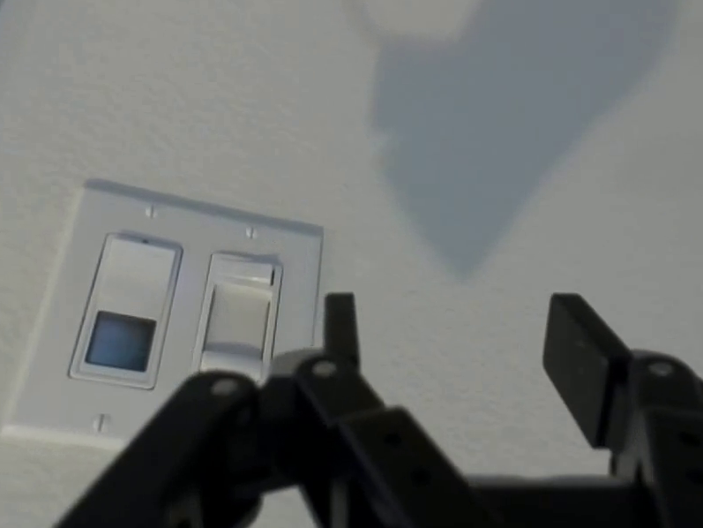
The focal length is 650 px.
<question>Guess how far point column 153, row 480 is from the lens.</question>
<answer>Approx. 92mm</answer>
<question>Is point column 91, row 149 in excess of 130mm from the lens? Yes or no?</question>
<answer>Yes</answer>
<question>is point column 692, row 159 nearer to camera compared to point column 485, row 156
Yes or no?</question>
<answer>No</answer>
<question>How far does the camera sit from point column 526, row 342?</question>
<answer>Approx. 335mm</answer>
